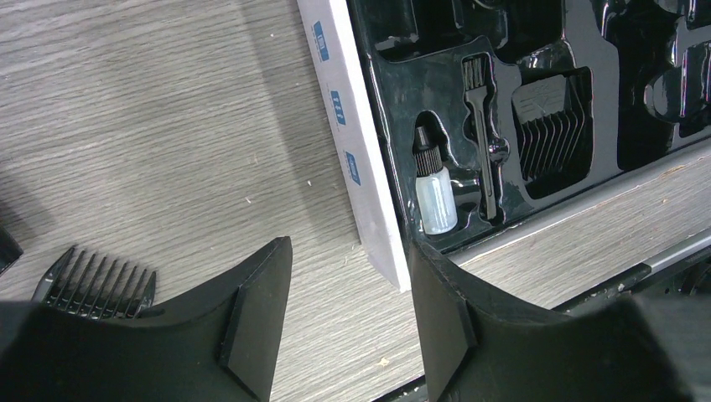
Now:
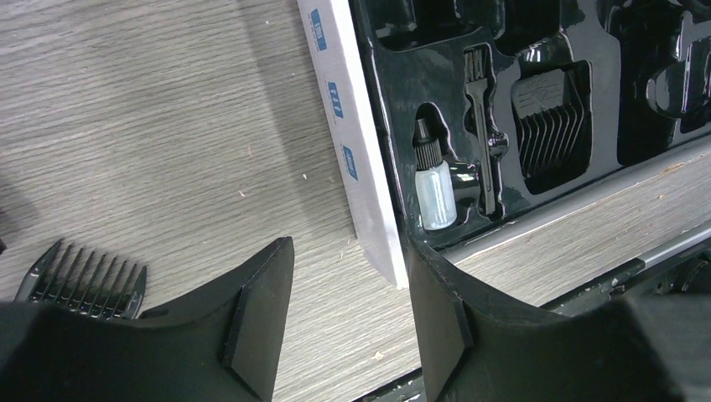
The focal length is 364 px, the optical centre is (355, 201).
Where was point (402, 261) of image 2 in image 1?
[404, 264]
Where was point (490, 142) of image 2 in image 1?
[490, 148]
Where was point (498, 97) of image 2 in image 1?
[498, 104]
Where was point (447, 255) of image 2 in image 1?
[449, 257]
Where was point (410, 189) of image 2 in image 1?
[411, 195]
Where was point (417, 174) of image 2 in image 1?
[417, 180]
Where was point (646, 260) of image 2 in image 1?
[652, 264]
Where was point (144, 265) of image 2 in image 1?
[154, 271]
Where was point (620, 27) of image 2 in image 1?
[615, 34]
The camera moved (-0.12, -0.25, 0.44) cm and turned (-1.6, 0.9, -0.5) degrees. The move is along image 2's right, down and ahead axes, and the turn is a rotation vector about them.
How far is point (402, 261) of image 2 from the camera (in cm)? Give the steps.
Same point in image 1: (404, 264)
Lens distortion: small
Corrected for the turn = (404, 264) rotated by (1.6, -0.9, 0.5) degrees = (397, 254)
Disparity in y = 254 - 261 = -7 px, too small to triangulate
Depth: about 16.5 cm
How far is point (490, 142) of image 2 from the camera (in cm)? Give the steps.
Same point in image 1: (490, 148)
Lens distortion: small
Corrected for the turn = (490, 148) rotated by (1.6, -0.9, 0.5) degrees = (485, 139)
Disparity in x = 485 - 490 = -5 px, too small to triangulate
Depth: about 17.3 cm
